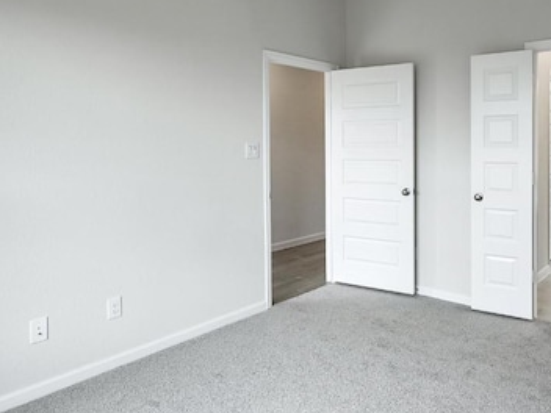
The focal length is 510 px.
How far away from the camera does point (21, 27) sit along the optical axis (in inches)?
110

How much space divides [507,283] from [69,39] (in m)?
3.30

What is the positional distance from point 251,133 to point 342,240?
144cm

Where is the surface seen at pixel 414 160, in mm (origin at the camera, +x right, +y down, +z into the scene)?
(1202, -399, 4294)

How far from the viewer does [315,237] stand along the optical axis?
7.27m

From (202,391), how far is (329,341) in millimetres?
955

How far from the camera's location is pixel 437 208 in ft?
13.9

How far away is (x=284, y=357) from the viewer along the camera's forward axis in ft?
10.6

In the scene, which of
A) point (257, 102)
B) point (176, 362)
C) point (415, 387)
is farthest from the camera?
point (257, 102)

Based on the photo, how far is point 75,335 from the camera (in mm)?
3073

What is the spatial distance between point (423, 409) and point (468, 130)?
2377 millimetres

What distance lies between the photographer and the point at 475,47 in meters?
3.89

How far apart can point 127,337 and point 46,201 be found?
0.97 meters

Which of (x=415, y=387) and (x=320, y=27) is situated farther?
(x=320, y=27)

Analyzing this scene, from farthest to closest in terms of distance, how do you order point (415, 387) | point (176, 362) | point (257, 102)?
point (257, 102) → point (176, 362) → point (415, 387)

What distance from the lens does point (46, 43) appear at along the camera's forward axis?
113 inches

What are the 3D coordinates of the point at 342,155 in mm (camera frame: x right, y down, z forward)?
(630, -473, 4714)

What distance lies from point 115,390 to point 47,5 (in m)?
2.08

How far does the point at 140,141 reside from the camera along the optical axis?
330 centimetres

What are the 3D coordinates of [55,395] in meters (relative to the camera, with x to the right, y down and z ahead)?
(-1.15, 1.01, 2.93)

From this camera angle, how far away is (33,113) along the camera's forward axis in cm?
284

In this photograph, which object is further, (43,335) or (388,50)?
(388,50)

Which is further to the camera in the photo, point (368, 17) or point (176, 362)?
point (368, 17)
